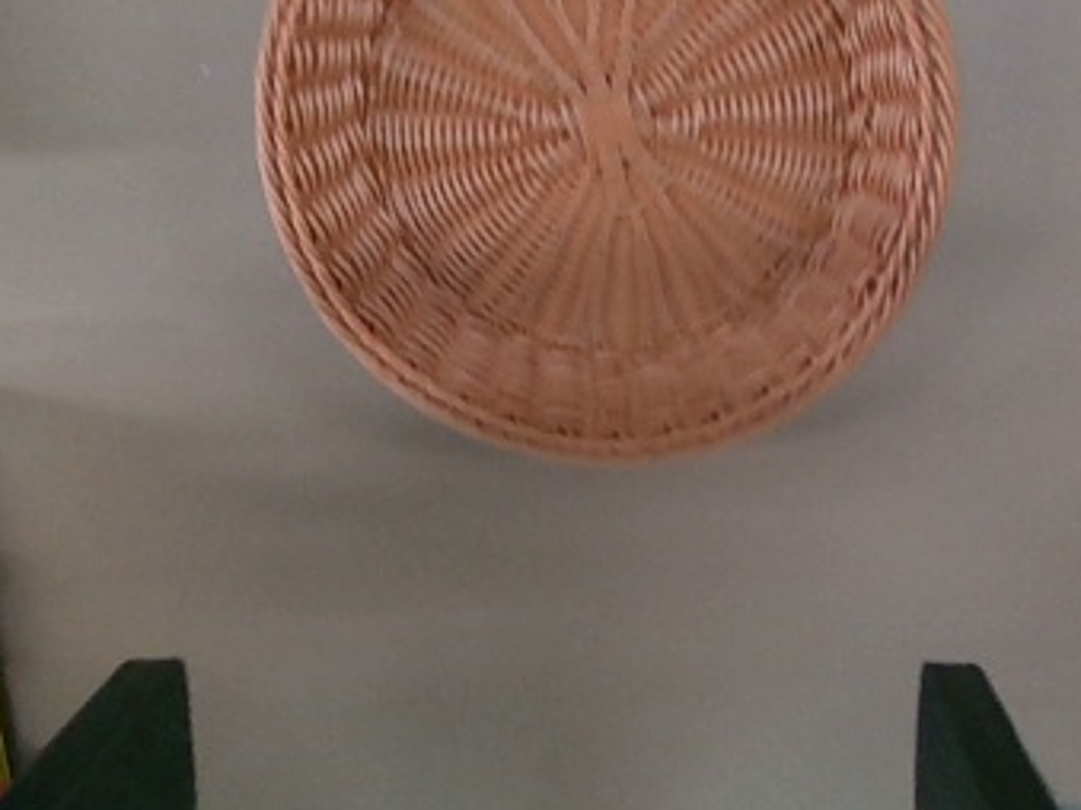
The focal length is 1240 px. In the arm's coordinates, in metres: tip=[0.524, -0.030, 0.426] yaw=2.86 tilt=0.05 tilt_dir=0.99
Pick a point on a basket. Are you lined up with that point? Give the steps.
Basket: at (607, 113)
Spot straight below the gripper: (638, 204)
Error right in the picture ≈ -0.014 m
Error up in the picture ≈ 0.042 m
Picture right, in the arm's axes = (cos(yaw), sin(yaw)) = (cos(2.86), sin(2.86)) = (-0.961, 0.278)
Picture up, in the arm's axes = (-sin(yaw), cos(yaw)) = (-0.278, -0.961)
Move = error right × picture right + error up × picture up = -0.014 × (-0.961, 0.278) + 0.042 × (-0.278, -0.961) = (0.002, -0.044) m
Target = tip + move = (0.524, -0.030) + (0.002, -0.044) = (0.526, -0.074) m
Distance to move = √(0.002² + (-0.044)²) = 0.044 m
Lined up (within 0.02 m)? 0.044 ≥ 0.02, so no
